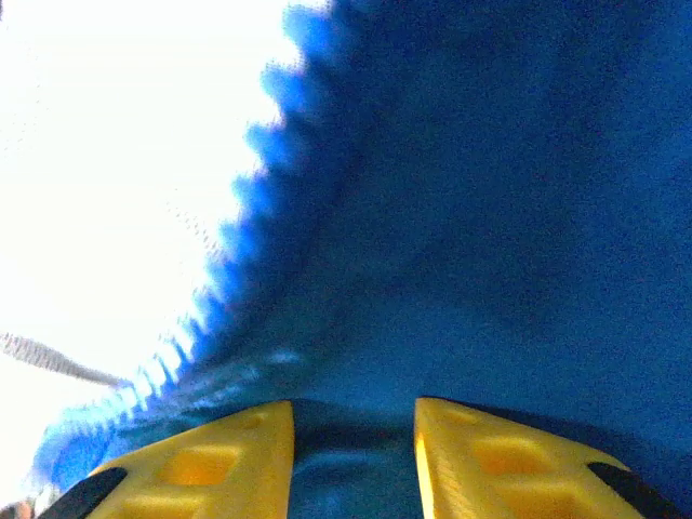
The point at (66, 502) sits 5.7 cm from the camera.
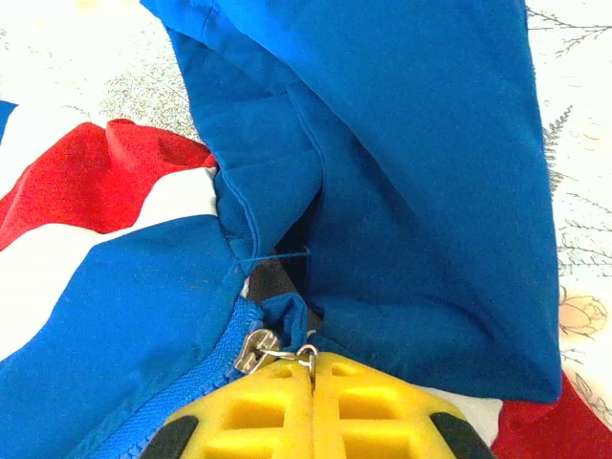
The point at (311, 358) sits 8.5 cm from the camera.
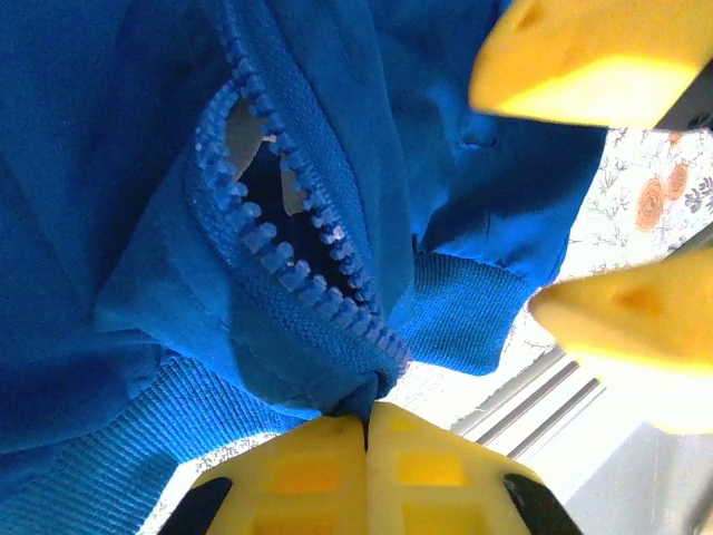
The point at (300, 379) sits 8.2 cm from the camera.
